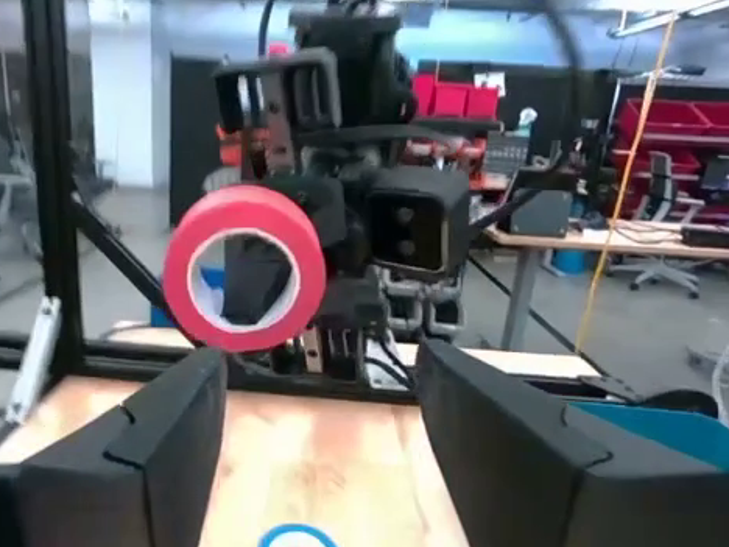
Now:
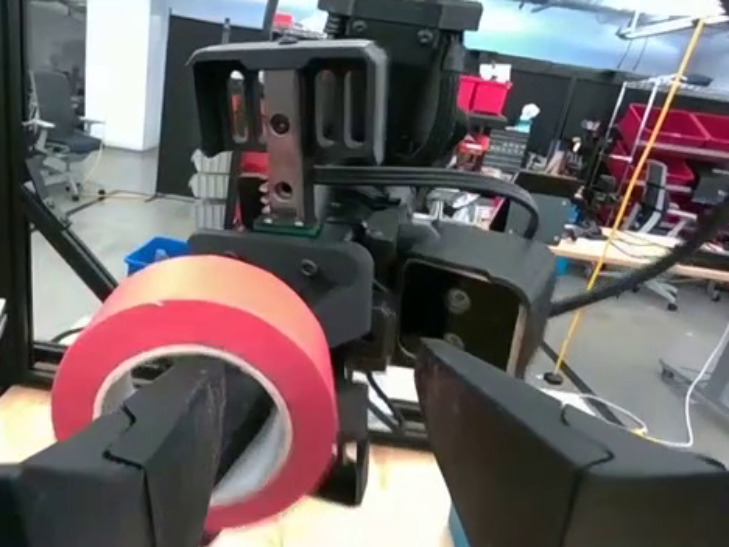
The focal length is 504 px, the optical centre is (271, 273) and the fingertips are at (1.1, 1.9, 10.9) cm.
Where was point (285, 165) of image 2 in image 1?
[280, 134]
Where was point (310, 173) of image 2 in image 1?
[296, 139]
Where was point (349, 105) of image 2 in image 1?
[316, 91]
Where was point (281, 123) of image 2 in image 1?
[273, 107]
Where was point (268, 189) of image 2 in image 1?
[270, 152]
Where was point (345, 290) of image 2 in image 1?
[326, 209]
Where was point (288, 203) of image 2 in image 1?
[285, 159]
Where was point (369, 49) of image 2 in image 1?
[324, 52]
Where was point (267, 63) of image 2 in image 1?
[261, 71]
